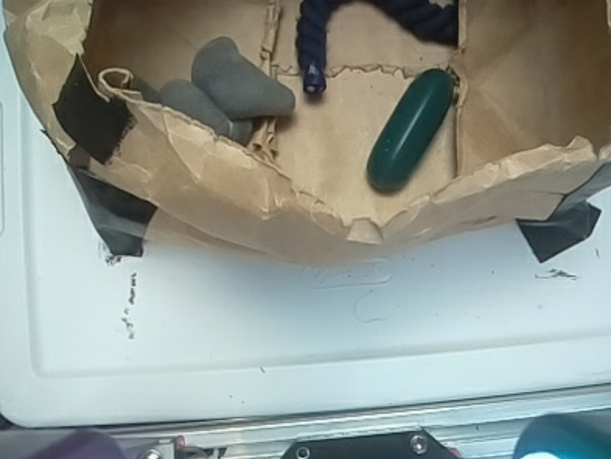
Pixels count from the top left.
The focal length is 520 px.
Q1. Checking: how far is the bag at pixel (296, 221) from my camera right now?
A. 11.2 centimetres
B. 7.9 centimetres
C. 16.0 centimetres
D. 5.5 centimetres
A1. C

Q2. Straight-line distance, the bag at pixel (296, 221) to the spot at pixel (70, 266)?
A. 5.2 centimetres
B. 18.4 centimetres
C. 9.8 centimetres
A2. B

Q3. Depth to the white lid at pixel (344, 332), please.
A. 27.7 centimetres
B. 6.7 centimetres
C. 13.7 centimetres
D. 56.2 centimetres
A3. A

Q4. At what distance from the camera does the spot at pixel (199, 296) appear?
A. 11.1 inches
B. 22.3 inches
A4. A

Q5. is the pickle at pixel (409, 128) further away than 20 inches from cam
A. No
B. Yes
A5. A

